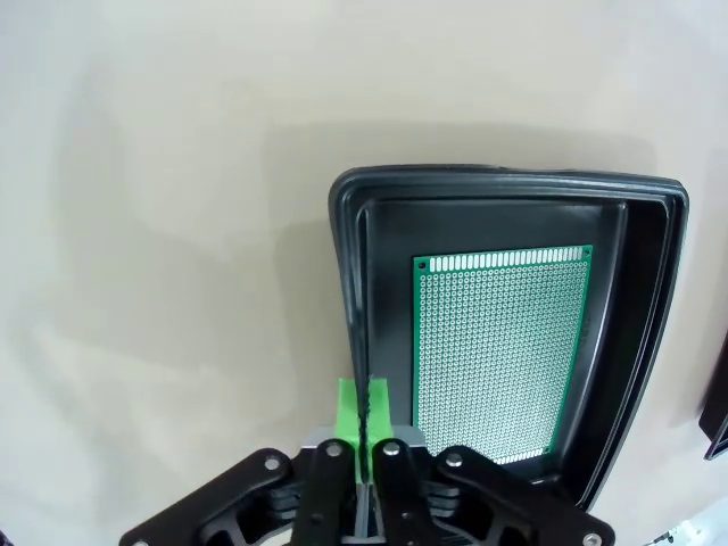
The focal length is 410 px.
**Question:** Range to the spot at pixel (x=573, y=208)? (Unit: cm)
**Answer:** approx. 15.0 centimeters

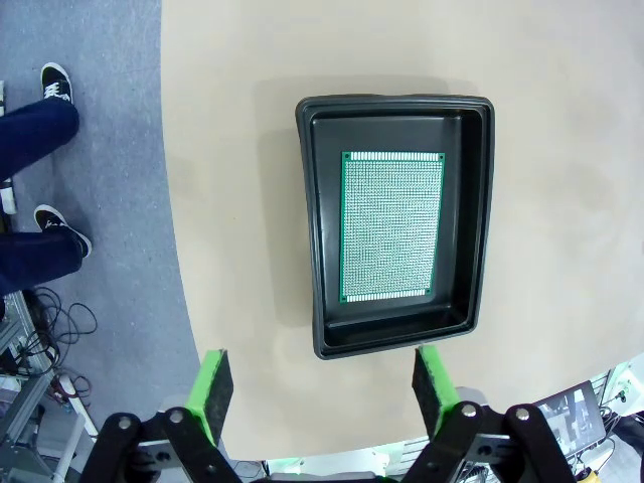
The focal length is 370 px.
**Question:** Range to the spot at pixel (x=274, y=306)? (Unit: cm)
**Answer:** approx. 28.5 centimeters

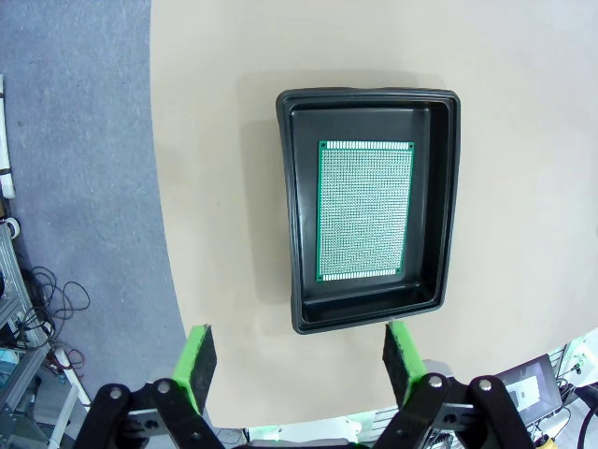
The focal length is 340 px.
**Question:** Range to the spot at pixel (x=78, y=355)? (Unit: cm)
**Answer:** approx. 127.7 centimeters

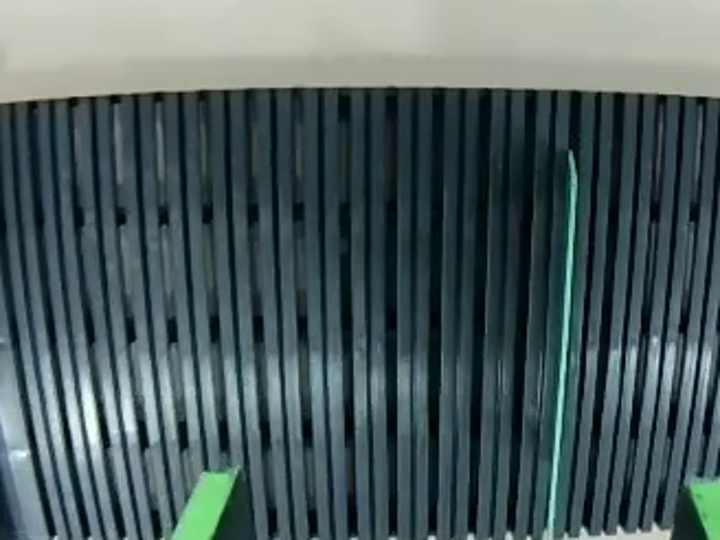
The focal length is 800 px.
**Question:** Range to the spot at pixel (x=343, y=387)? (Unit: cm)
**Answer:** approx. 28.4 centimeters

